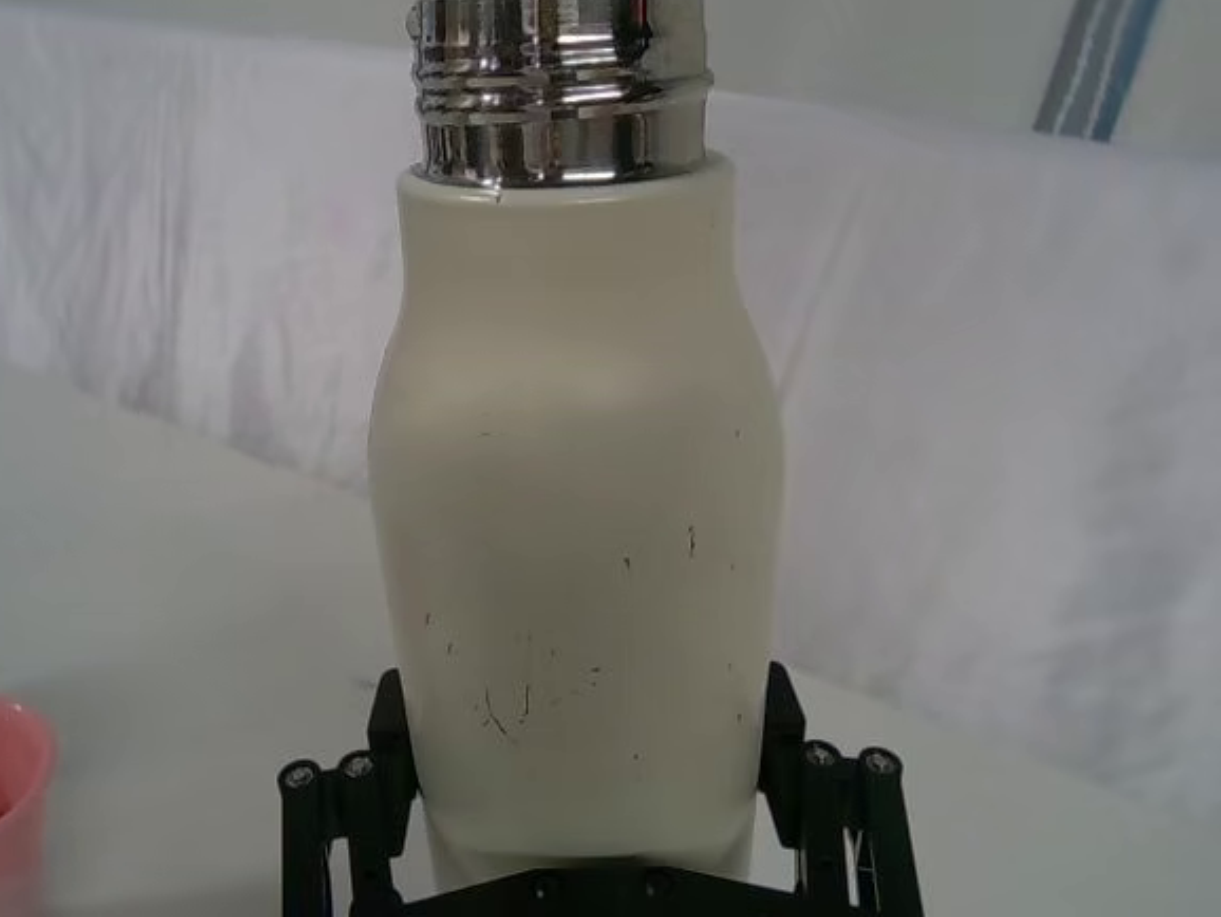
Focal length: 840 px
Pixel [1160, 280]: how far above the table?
25 cm

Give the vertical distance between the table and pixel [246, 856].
0 cm

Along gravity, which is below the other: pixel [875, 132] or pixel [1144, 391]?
pixel [1144, 391]

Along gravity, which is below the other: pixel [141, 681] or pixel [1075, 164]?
pixel [141, 681]

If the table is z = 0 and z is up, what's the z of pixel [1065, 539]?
10 cm

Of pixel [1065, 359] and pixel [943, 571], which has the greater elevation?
pixel [1065, 359]

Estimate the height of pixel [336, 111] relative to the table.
26 cm

